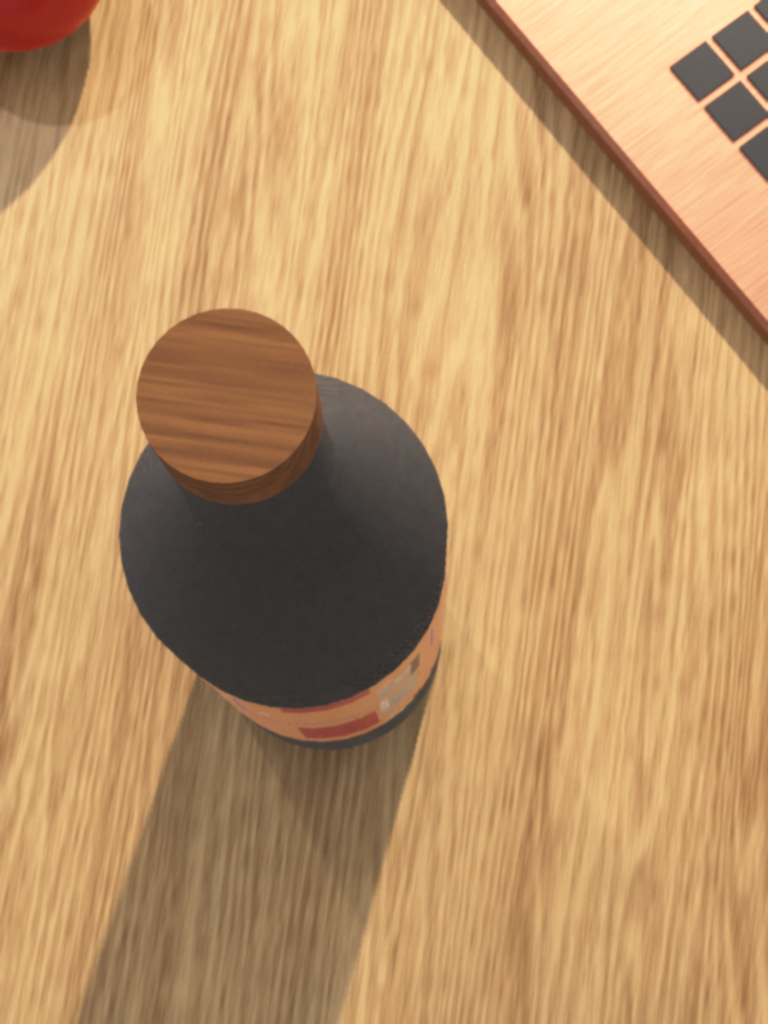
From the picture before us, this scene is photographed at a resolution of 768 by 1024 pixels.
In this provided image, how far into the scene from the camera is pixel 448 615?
58.1cm

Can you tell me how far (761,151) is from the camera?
0.598 metres

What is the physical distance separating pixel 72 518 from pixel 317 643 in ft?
0.775

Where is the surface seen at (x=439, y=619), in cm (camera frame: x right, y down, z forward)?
(1.5, 2.9, 46.5)

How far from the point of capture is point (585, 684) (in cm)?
57.6

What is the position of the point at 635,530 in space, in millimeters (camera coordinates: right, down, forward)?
(85, 6, 586)

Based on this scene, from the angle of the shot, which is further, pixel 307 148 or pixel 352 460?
pixel 307 148

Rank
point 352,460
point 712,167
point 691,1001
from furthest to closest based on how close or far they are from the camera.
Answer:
point 712,167, point 691,1001, point 352,460

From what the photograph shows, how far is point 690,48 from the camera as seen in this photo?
60.8 centimetres

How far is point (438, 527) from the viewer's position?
1.289 ft

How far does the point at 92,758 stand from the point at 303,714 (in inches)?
6.15

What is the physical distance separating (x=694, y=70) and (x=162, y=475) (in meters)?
0.319

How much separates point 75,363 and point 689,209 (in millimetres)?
219

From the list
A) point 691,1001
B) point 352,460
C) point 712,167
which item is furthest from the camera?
point 712,167

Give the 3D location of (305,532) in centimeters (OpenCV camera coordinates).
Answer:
(-1.5, 0.4, 33.8)

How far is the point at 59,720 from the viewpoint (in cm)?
57.7

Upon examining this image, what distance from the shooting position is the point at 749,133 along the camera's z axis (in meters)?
0.601

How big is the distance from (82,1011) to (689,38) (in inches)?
15.34

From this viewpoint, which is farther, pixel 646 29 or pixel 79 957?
pixel 646 29

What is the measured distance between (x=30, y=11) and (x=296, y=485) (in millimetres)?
336

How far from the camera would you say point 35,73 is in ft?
2.051

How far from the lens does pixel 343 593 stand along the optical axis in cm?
36.5
